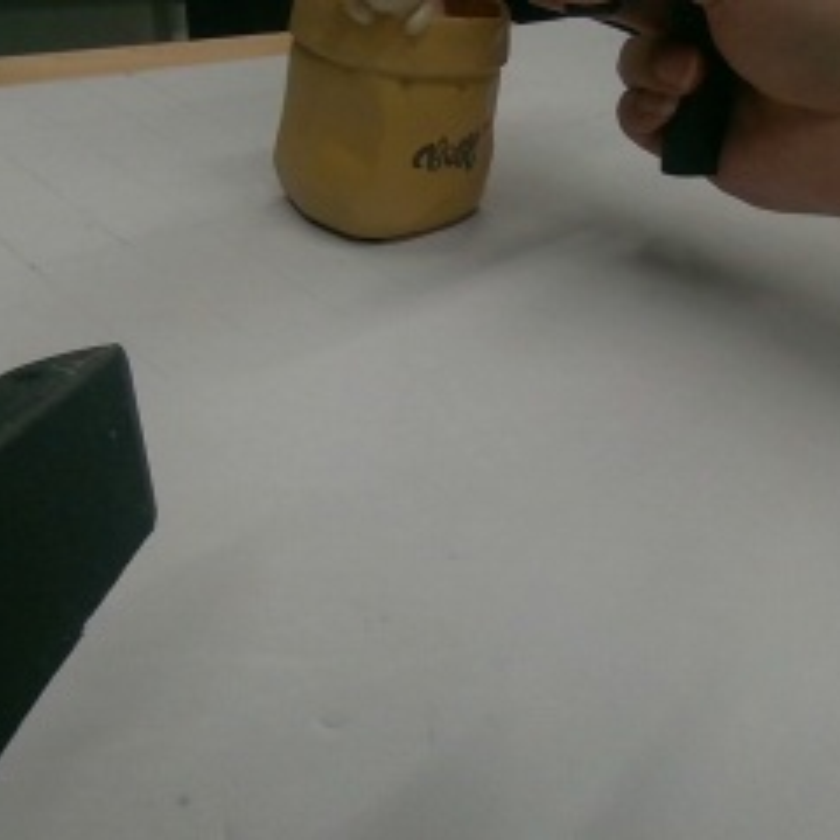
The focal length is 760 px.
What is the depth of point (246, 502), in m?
0.179
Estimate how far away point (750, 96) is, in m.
0.263
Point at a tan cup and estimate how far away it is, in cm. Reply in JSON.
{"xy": [390, 92], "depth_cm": 25.1}
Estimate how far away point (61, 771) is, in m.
0.127
